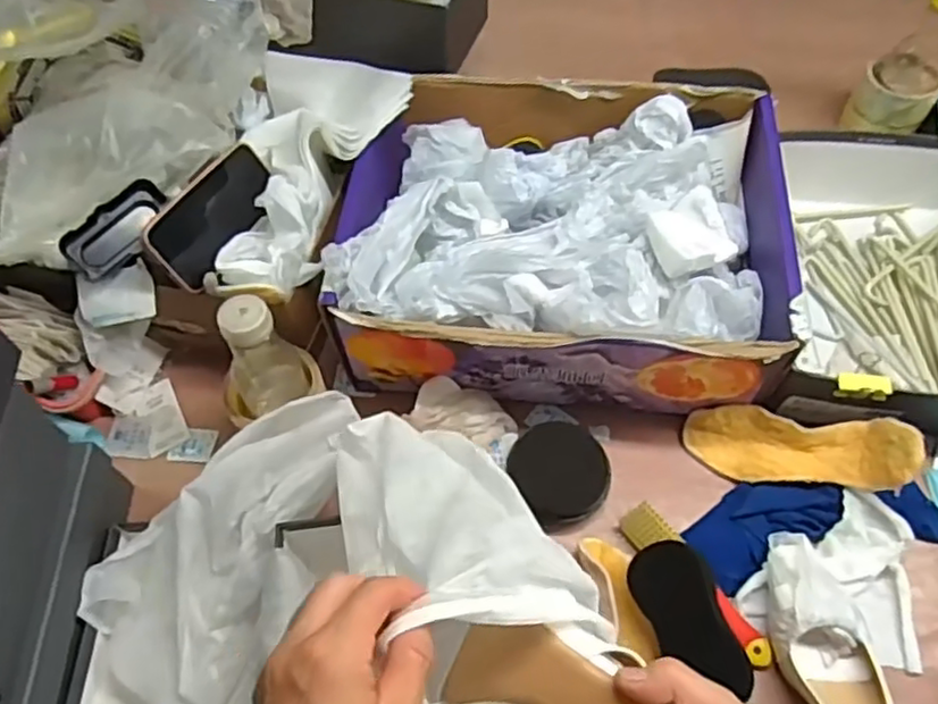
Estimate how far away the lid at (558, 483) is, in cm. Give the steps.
Endpoints: (533, 426), (591, 516)
True size ≈ 10.0 cm
Size in pixels = √((591 - 533)² + (516 - 426)²) = 107 px
Focal length ≈ 740 px
Distance = focal length × true size / size in pixels = 740 × 10.0 / 107 = 69.2 cm
